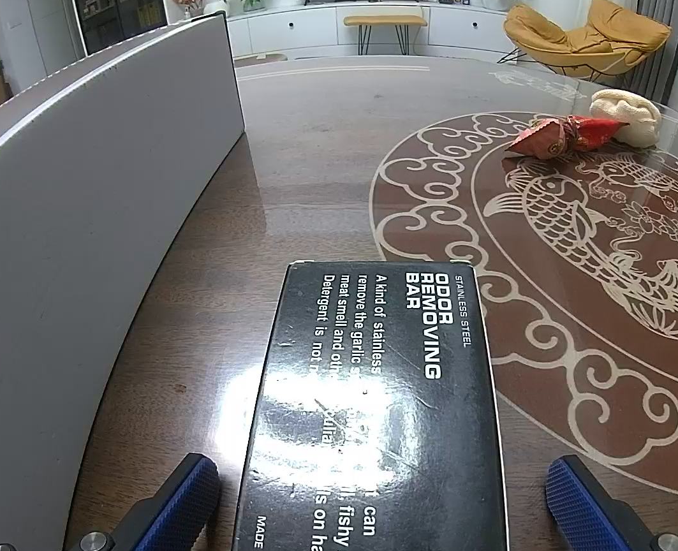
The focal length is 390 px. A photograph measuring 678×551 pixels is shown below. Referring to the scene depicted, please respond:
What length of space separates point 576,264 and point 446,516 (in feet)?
0.53

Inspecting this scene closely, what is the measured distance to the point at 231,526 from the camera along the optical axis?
0.11 metres

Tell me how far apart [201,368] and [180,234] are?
10.3cm

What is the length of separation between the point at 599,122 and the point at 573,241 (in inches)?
5.89

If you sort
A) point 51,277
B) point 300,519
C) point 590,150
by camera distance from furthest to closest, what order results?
point 590,150, point 51,277, point 300,519

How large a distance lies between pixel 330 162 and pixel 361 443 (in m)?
0.21

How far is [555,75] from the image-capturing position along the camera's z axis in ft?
1.54

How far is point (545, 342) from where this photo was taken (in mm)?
152

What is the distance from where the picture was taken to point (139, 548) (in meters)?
0.06

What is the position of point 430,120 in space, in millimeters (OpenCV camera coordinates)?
(75, -137, 318)

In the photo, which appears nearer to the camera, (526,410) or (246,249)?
(526,410)

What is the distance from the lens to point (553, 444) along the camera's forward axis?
119 mm

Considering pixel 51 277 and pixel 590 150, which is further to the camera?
pixel 590 150

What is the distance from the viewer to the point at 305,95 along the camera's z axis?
386mm

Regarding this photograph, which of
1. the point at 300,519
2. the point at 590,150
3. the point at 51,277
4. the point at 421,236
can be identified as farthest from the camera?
the point at 590,150

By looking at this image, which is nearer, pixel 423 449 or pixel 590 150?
pixel 423 449

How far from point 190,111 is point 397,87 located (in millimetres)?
243

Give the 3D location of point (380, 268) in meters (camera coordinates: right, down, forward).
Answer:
(0.014, -0.002, 0.137)

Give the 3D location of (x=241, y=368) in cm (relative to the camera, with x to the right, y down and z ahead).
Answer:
(-4.0, 3.7, 15.6)

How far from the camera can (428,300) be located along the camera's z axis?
12.4cm

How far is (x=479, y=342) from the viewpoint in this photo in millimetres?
112

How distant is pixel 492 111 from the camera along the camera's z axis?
33.7 centimetres

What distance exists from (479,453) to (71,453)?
0.494ft
